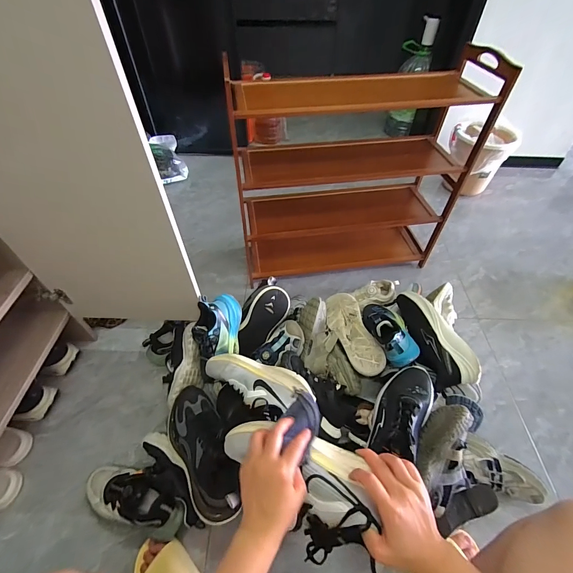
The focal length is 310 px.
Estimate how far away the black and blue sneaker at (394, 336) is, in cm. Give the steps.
Edge pixels: (371, 303), (410, 365)
True size parallel to the image plane ≈ 20.6 cm
Size in pixels = √((410 − 371)² + (365 − 303)²) = 73 px
Depth = focal length × true size ÷ size in pixels = 310 × 20.6 ÷ 73 = 87.5 cm
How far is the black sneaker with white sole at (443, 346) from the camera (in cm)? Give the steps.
Edge pixels: (402, 292), (465, 384)
True size parallel to the image plane ≈ 29.9 cm
Size in pixels = √((465 − 402)² + (384 − 292)²) = 112 px
Depth = focal length × true size ÷ size in pixels = 310 × 29.9 ÷ 112 = 82.8 cm
